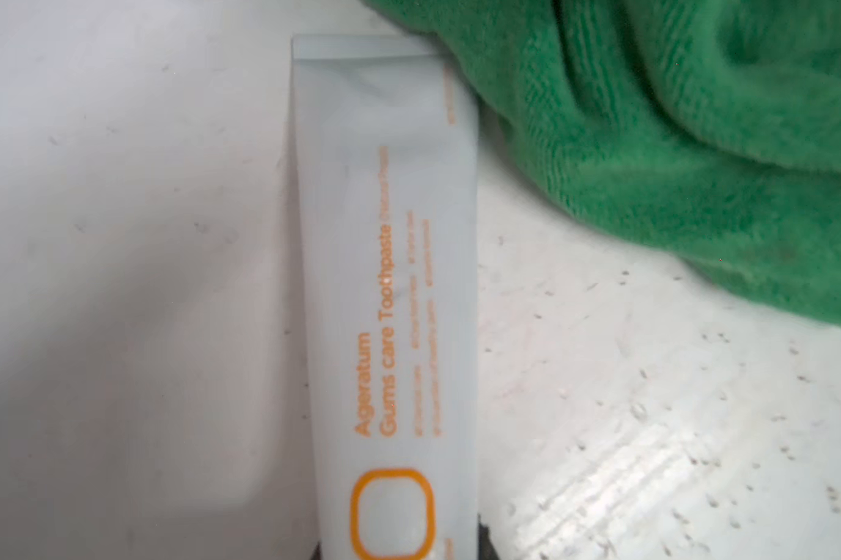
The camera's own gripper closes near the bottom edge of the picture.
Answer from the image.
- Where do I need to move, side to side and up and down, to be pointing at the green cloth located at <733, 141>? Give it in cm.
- right: 6 cm, up: 8 cm
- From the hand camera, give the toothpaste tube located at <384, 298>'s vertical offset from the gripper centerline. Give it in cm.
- up: 5 cm
